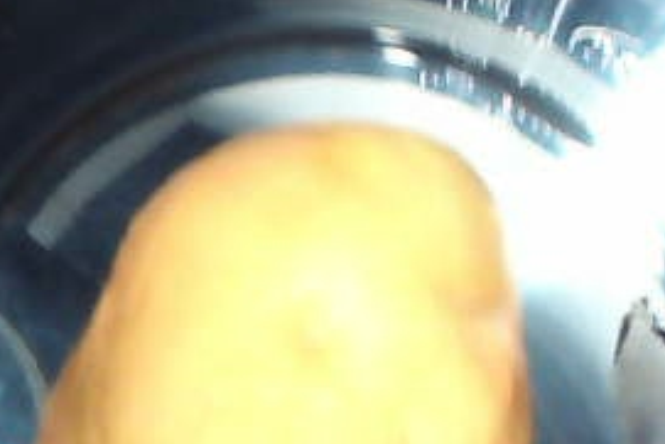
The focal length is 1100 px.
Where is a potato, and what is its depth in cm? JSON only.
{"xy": [288, 425], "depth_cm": 11.7}
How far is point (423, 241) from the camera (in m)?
0.127
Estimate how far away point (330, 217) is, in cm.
12.7
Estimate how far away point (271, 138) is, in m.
0.139
